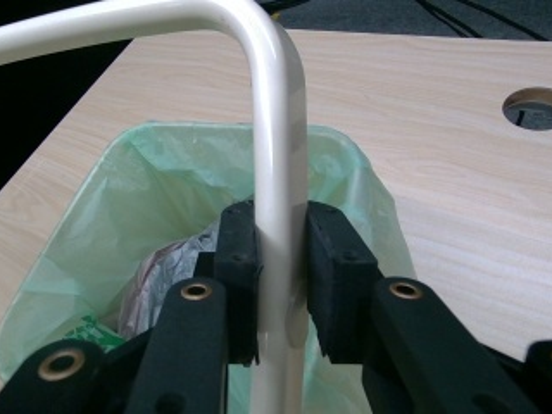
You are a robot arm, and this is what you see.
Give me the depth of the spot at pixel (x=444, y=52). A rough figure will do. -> Roughly 16 in from the viewpoint.
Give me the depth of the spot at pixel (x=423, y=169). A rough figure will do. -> Roughly 13 in from the viewpoint.
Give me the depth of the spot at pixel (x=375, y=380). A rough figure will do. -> Roughly 3 in from the viewpoint.
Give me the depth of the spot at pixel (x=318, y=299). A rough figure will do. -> Roughly 3 in from the viewpoint.
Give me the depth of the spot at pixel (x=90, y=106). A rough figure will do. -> Roughly 20 in from the viewpoint.
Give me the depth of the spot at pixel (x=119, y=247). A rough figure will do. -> Roughly 9 in from the viewpoint.
